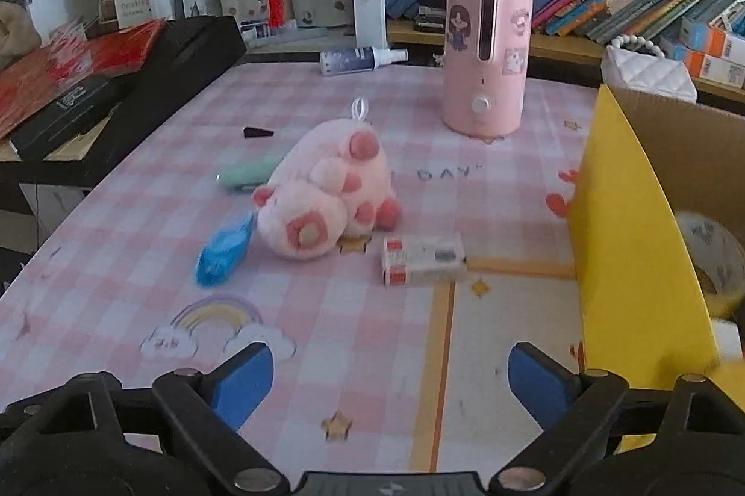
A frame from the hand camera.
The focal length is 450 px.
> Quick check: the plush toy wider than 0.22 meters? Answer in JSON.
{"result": false}
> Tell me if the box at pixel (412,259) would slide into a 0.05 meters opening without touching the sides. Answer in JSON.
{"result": true}
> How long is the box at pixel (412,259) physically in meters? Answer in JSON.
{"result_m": 0.054}
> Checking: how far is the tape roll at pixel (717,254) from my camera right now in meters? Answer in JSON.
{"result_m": 0.274}
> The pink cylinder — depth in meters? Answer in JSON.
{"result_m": 0.345}
